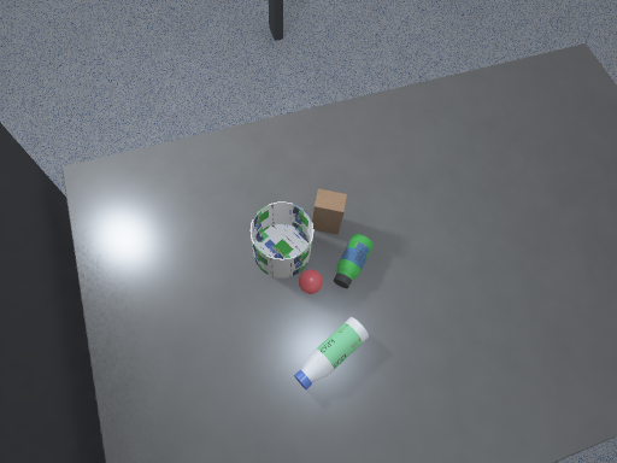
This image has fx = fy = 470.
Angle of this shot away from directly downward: 24 deg
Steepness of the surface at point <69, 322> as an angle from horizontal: 90 deg
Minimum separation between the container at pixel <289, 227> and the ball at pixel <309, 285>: 0.010 m
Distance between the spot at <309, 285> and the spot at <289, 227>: 0.130 m
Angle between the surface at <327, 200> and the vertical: 90 deg
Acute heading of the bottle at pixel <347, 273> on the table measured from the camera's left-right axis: 63 deg
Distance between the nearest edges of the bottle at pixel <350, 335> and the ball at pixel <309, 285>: 0.071 m
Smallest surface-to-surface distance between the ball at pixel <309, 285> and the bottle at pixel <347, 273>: 0.019 m
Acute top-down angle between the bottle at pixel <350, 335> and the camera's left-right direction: 42 deg
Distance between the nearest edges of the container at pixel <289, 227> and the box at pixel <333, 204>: 0.018 m
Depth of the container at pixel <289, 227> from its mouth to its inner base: 0.087 m
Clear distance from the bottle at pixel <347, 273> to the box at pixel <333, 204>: 0.027 m
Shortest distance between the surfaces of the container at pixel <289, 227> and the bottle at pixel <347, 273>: 0.053 m
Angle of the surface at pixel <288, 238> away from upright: 90 deg
